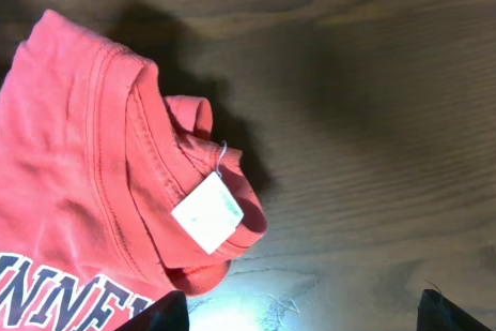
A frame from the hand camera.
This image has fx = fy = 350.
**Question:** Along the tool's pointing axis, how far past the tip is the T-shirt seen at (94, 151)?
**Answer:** 10.5 centimeters

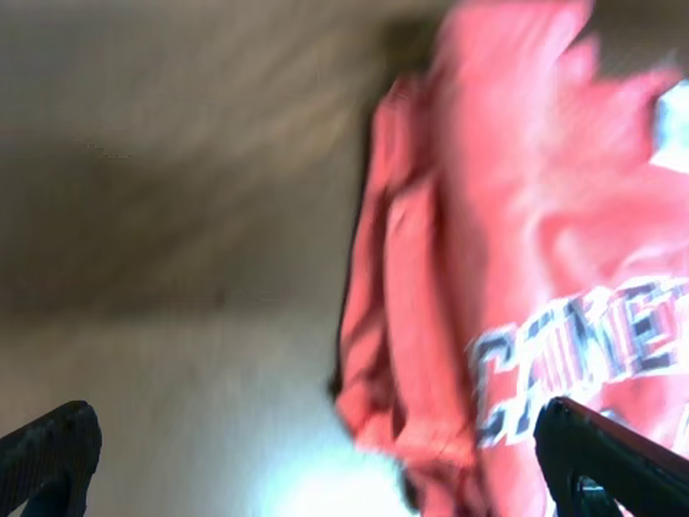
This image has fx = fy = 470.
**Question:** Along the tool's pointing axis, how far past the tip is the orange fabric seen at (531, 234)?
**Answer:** 12.0 centimeters

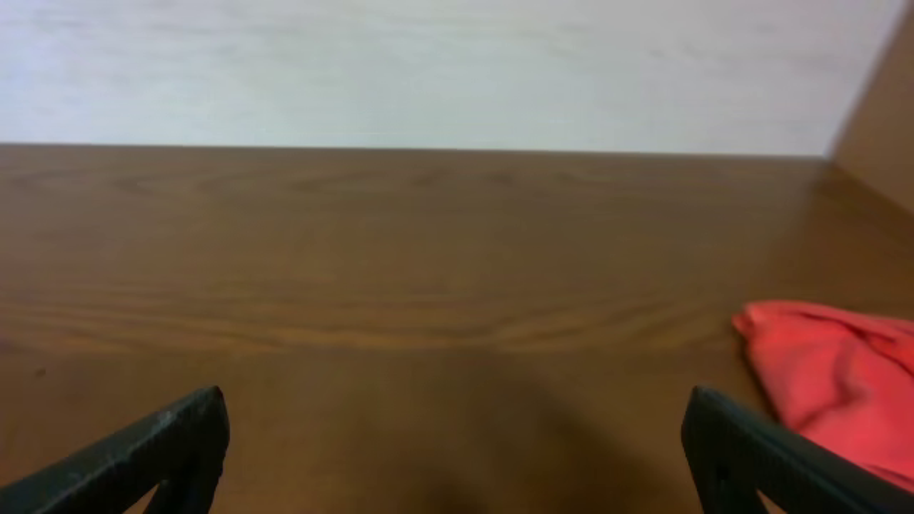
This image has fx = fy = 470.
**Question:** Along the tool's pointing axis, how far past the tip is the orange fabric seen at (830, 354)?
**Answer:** 18.1 centimeters

